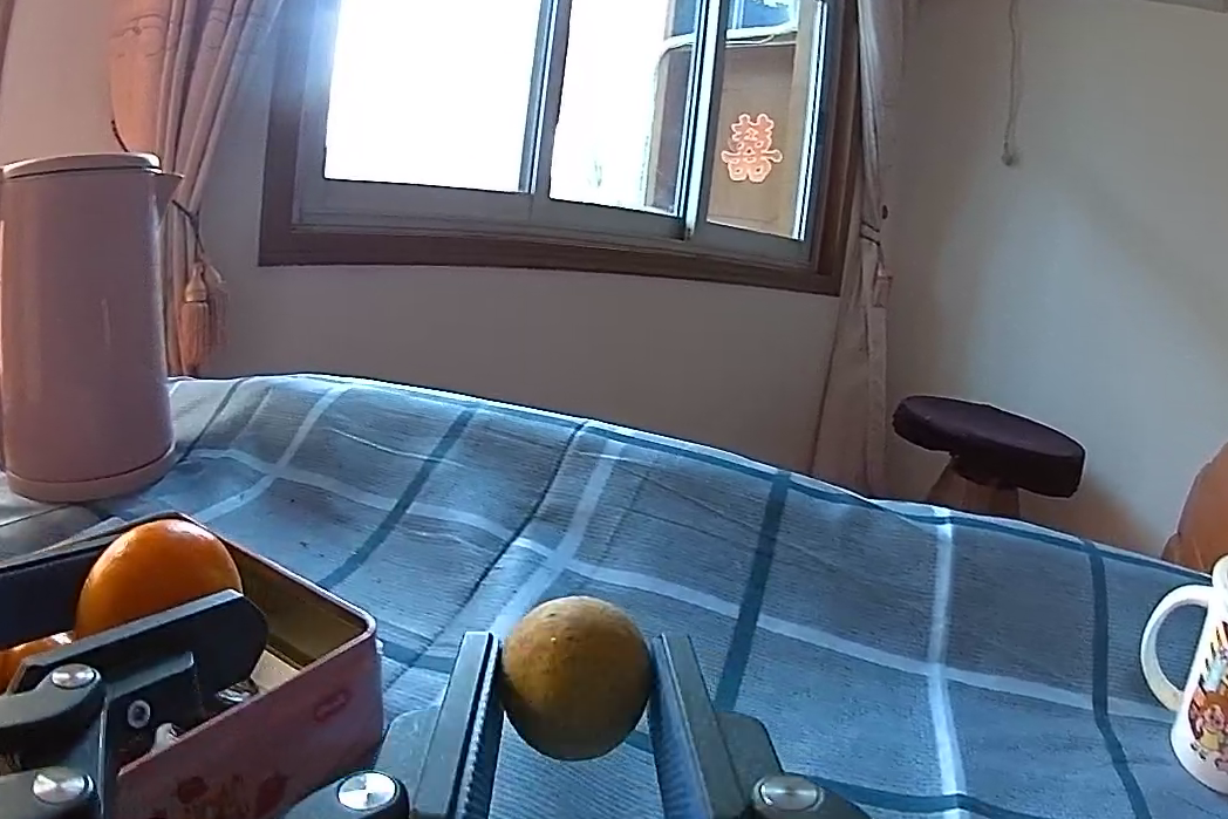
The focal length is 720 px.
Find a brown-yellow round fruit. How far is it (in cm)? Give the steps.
Location: (575, 662)
Edge pixels: (569, 598), (584, 758)
Size in the image = √((584 - 569)² + (758 - 598)²) = 161 px
Physical size ≈ 2.6 cm
Distance = focal length · physical size / size in the image = 720 · 2.6 / 161 = 11.6 cm
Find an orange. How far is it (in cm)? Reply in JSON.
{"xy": [172, 561], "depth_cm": 12.7}
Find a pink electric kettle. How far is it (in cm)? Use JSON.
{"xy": [75, 387], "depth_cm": 39.1}
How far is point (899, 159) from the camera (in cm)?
215.7
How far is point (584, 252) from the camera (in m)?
1.554
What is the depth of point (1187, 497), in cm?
149.3
